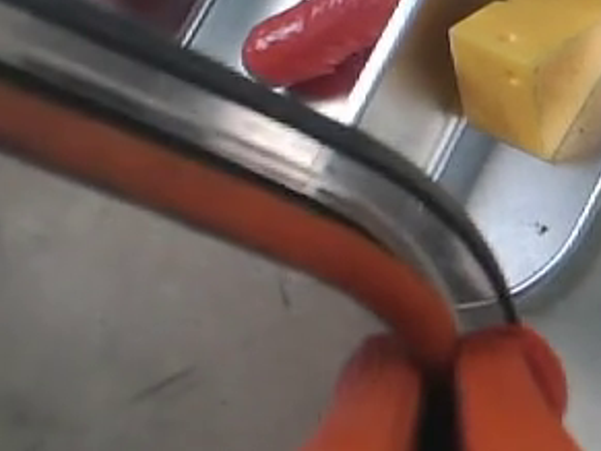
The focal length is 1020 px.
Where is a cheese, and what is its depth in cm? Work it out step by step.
Pixel: (544, 56)
Endpoints: (479, 10), (598, 82)
Size in the image = sqrt((598 - 479)^2 + (82 - 10)^2) = 139 px
Actual size ≈ 4.6 cm
Depth = focal length * actual size / size in the image = 1020 * 4.6 / 139 = 33.8 cm
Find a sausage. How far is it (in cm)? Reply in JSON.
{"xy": [337, 19], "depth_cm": 35.7}
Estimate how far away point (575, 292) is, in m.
0.322
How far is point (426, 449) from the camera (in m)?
0.101
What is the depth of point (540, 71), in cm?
30.7
